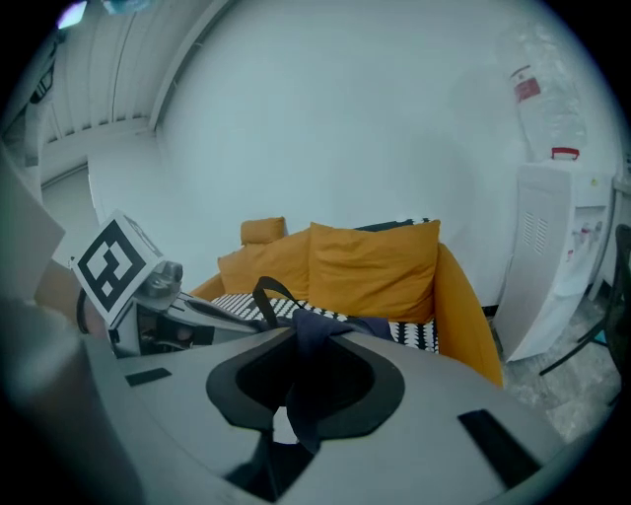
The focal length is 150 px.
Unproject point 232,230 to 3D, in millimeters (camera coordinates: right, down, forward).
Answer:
(-699, -178, 1170)

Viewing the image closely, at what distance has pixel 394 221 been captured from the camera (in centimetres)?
61.9

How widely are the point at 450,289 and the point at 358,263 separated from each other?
0.304 meters

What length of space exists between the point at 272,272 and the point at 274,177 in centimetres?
54.6

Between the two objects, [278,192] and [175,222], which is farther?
[175,222]

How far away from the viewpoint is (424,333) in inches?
14.89

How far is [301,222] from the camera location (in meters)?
0.852

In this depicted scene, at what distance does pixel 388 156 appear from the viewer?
1.700 ft

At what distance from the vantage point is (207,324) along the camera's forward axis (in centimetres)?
11.0

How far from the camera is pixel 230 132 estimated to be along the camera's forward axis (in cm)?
77.5

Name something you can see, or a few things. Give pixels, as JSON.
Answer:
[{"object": "white dispenser", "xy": [562, 246]}]

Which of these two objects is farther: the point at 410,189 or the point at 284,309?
the point at 284,309

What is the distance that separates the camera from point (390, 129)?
18.20 inches

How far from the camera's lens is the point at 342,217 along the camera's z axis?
73.3 centimetres

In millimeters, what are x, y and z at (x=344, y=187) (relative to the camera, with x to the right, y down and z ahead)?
(142, -298, 663)

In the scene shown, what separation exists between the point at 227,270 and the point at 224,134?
1039 mm

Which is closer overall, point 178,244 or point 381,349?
point 381,349

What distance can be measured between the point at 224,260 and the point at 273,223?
643mm
